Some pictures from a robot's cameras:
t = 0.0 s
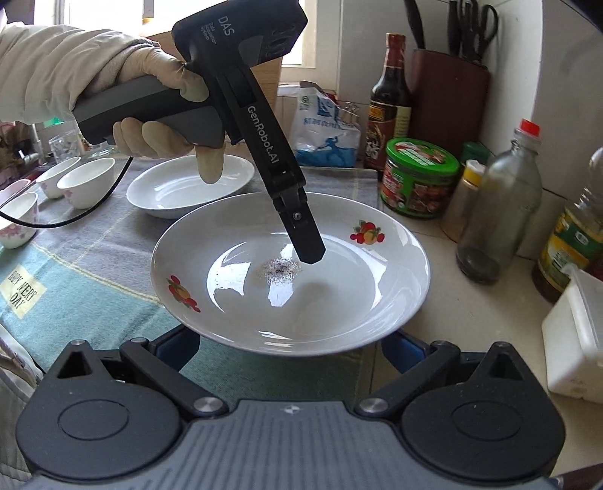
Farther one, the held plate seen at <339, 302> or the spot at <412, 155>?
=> The spot at <412, 155>
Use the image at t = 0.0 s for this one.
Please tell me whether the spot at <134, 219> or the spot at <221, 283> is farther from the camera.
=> The spot at <134, 219>
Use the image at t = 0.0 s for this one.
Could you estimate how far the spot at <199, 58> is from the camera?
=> 140 mm
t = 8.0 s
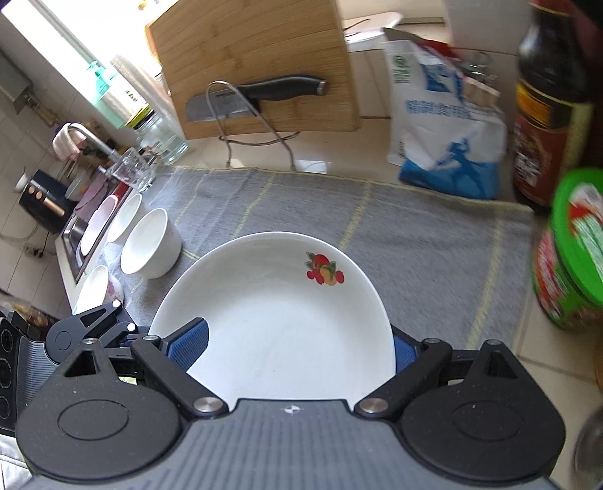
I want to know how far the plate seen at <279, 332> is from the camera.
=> 166 mm
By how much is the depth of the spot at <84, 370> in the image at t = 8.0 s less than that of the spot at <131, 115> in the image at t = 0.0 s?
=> 93 mm
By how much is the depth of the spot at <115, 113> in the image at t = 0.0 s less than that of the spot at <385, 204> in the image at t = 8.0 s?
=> 118 mm
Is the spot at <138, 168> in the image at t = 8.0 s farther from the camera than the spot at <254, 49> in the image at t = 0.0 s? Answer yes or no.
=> Yes
